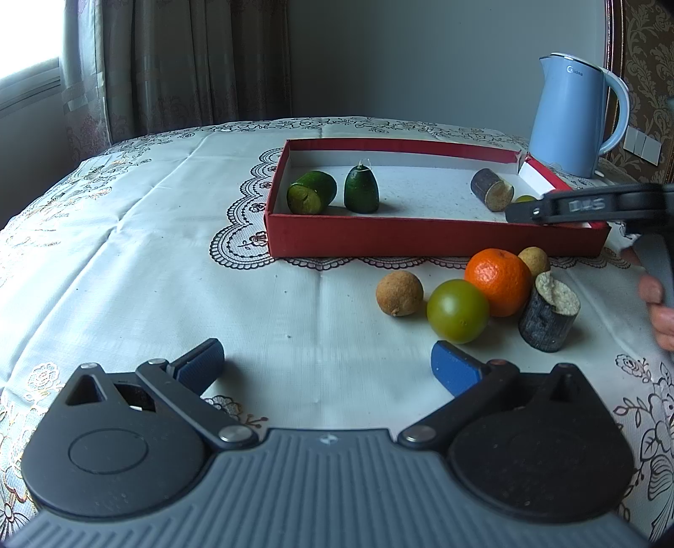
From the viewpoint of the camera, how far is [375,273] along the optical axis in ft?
0.679

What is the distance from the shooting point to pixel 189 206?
0.933 ft

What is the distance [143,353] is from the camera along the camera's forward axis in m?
0.147

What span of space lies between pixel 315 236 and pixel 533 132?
56.0 centimetres

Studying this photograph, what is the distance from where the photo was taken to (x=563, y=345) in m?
0.151

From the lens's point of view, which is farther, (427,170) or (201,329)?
(427,170)

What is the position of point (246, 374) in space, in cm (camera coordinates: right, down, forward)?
(-4.0, 5.1, 14.3)

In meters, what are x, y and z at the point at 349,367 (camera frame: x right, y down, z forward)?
(0.010, 0.048, 0.148)

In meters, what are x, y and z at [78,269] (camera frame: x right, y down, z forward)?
(-0.212, 0.002, 0.204)

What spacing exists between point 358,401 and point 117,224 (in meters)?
0.279

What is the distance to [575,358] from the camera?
5.57 inches

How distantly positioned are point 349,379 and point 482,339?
0.080 m

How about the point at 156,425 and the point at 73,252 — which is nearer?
the point at 156,425

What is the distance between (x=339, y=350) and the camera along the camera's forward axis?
156 millimetres

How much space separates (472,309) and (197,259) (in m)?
0.185

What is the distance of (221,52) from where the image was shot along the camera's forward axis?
30.14 inches

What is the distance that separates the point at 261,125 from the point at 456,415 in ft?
1.940

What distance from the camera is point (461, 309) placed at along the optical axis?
0.476 feet

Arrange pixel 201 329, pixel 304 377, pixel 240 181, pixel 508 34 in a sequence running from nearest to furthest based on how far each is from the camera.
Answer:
pixel 304 377 < pixel 201 329 < pixel 240 181 < pixel 508 34

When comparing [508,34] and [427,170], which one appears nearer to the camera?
[427,170]

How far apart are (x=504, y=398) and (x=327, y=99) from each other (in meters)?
1.310

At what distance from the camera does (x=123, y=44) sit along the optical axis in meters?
0.481

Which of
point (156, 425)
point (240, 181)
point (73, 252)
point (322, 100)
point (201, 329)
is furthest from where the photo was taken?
point (322, 100)
